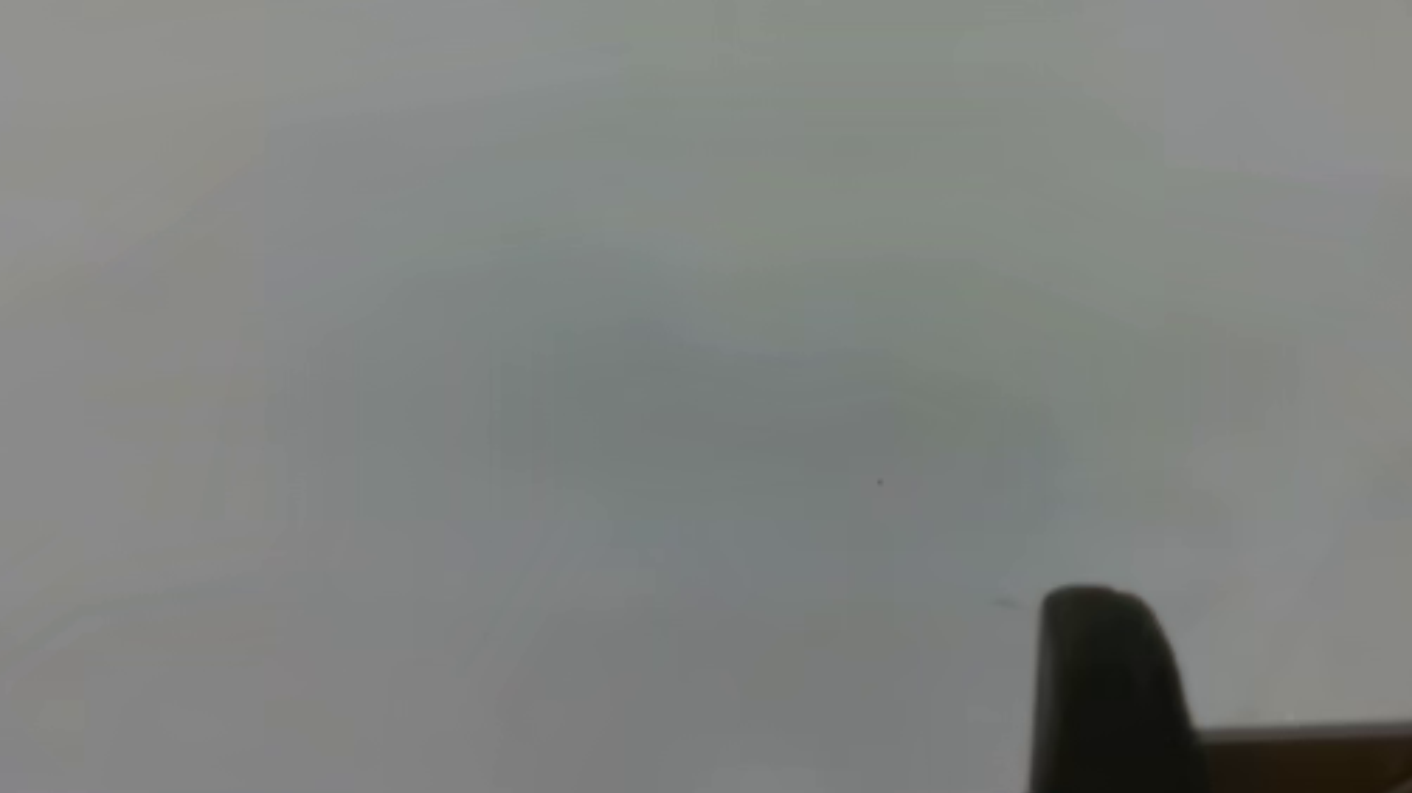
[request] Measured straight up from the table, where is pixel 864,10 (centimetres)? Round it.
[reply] 0 centimeters
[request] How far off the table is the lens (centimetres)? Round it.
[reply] 46 centimeters
